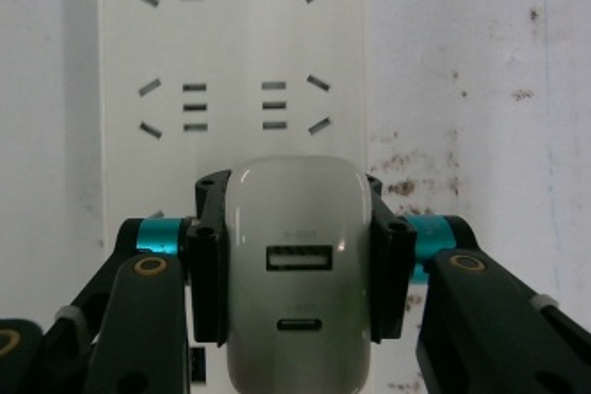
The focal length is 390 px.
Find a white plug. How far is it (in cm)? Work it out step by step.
Position in the image: (299, 197)
Endpoints: (229, 275), (368, 275)
Span in pixels = 368 - 229 = 139 px
True span: about 3.0 cm
Depth = focal length * true span / span in pixels = 390 * 3.0 / 139 = 8.4 cm
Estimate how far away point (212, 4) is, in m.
0.123
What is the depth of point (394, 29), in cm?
15.0
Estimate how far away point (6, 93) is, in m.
0.151
